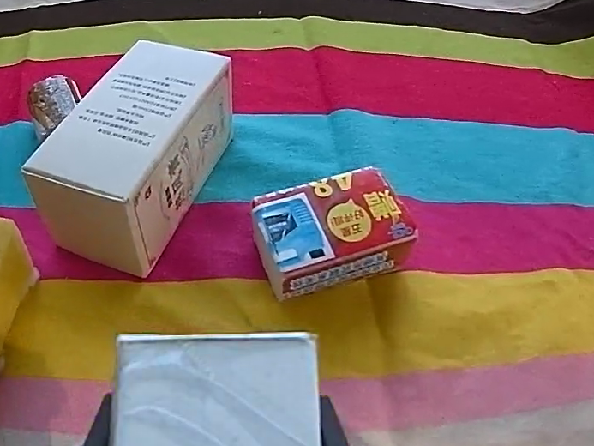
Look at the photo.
The tall white box at <117, 176>: which way does the red box at <332, 230> have to move to get there, right or left? left
if the fingers only open to 4 inches, is the red box at <332, 230> too wide for them? (yes/no) no
